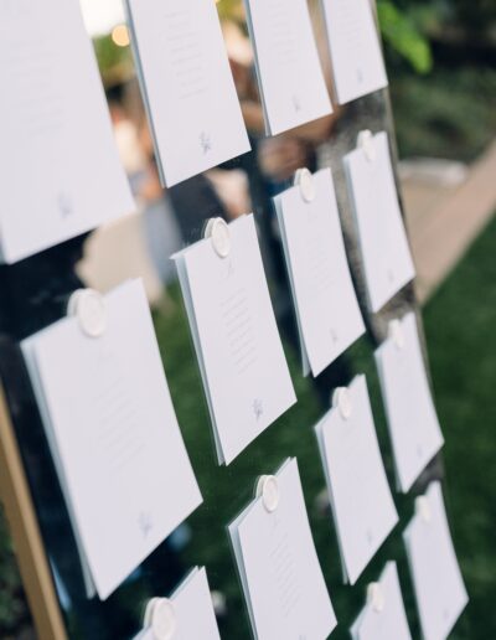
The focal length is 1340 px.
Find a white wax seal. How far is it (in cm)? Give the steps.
Pixel: (88, 311)
Edge pixels: (78, 289), (99, 335)
Size in pixels = sqrt((99 - 78)^2 + (335 - 289)^2) = 51 px
Physical size ≈ 2.8 cm
Distance = focal length * physical size / size in pixels = 1340 * 2.8 / 51 = 73.6 cm
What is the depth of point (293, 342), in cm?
97.2
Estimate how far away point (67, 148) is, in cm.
73.0
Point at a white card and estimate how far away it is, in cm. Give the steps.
Pixel: (112, 434)
Edge pixels: (104, 298), (132, 571)
Size in pixels = sqrt((132 - 104)^2 + (571 - 298)^2) = 274 px
Physical size ≈ 15.4 cm
Distance = focal length * physical size / size in pixels = 1340 * 15.4 / 274 = 75.3 cm
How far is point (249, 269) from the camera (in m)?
0.877
